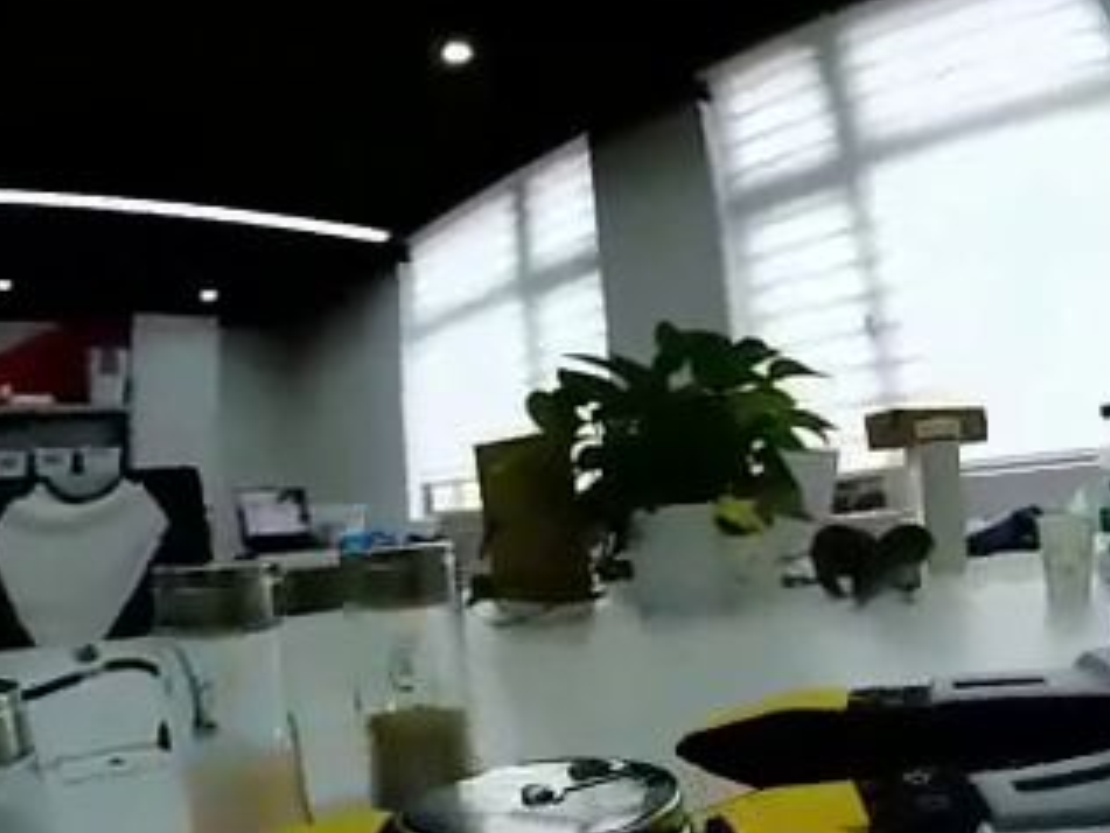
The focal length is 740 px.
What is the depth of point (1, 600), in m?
0.860
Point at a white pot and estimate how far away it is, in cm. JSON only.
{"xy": [691, 572], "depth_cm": 87.9}
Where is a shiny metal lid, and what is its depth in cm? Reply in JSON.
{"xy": [225, 593], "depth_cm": 24.7}
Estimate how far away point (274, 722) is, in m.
0.258
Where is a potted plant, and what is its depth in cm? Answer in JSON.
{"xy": [684, 435], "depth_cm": 90.6}
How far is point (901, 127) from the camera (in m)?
2.138
